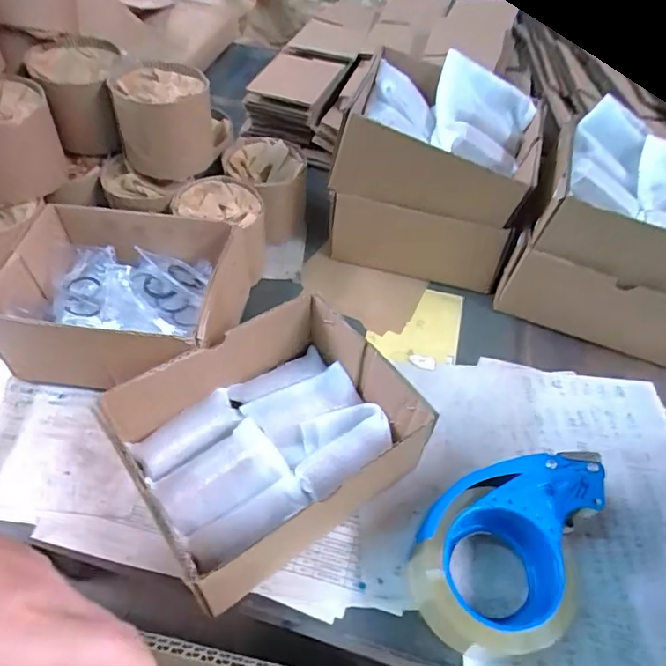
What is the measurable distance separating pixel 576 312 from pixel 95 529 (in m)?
0.473

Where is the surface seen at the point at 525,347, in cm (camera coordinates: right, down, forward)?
(19.6, 1.5, 54.9)

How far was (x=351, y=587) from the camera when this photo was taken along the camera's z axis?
15.54 inches

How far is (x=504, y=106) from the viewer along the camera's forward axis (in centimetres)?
57.2

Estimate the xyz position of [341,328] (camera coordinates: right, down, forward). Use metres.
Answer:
(0.007, -0.004, 0.454)

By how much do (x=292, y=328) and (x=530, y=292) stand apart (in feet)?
0.823

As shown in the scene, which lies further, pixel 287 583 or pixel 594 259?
pixel 594 259

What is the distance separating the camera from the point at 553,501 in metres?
0.385

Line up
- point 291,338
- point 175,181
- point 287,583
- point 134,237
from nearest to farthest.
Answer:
1. point 287,583
2. point 291,338
3. point 134,237
4. point 175,181

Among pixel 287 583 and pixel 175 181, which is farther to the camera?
pixel 175 181

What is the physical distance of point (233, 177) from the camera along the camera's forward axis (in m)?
0.577

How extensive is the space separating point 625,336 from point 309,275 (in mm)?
329

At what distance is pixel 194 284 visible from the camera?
0.500 m

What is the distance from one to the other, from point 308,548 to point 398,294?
28.4 centimetres

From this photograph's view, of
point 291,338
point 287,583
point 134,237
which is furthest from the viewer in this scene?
point 134,237

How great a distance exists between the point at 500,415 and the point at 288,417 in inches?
7.65

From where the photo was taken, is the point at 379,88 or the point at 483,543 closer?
the point at 483,543

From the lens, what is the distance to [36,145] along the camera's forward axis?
0.516 metres

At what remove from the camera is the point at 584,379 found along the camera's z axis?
20.94 inches

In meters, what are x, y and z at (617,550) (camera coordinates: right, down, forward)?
(0.226, 0.173, 0.430)

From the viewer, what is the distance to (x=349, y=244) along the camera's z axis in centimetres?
59.1

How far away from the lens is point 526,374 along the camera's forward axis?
0.527 metres

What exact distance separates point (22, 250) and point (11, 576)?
1.140 ft
